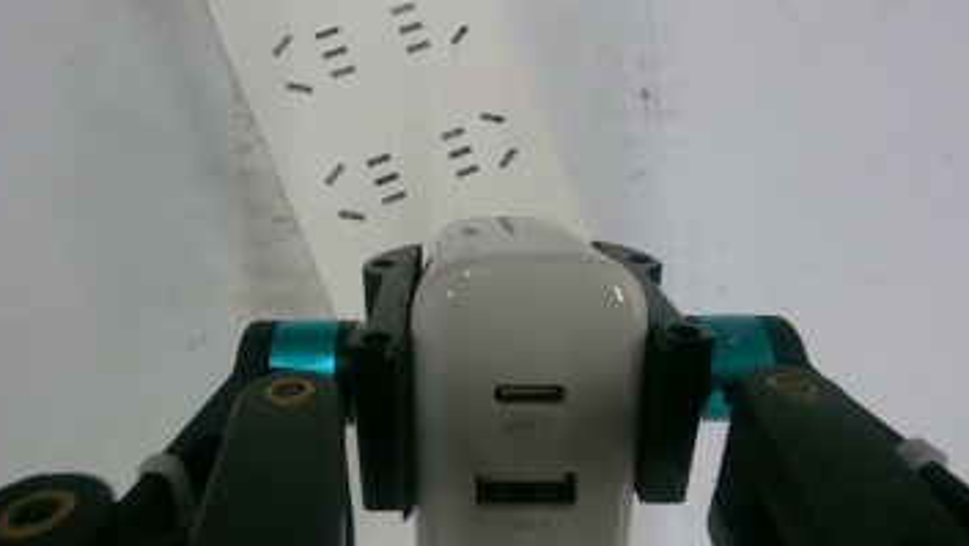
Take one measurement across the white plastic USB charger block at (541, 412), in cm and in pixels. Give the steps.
Actual size ≈ 3.2 cm
Endpoints: (415, 412), (638, 412)
Apparent size = 638 - 415 = 223 px
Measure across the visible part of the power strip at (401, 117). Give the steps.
Actual size ≈ 8.5 cm
Endpoints: (274, 167), (523, 70)
Apparent size = sqrt((523 - 274)^2 + (167 - 70)^2) = 267 px
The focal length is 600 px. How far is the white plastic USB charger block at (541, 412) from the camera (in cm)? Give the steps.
Distance = focal length * actual size / apparent size = 600 * 3.2 / 223 = 8.6 cm
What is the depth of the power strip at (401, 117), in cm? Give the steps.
Distance = focal length * actual size / apparent size = 600 * 8.5 / 267 = 19.1 cm
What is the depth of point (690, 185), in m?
0.236
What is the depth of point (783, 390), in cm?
7.3
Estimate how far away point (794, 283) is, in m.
0.243
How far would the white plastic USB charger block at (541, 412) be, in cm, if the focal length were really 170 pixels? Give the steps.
Distance = focal length * actual size / apparent size = 170 * 3.2 / 223 = 2.4 cm
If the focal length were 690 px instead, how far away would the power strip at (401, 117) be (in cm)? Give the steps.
Distance = focal length * actual size / apparent size = 690 * 8.5 / 267 = 22.0 cm
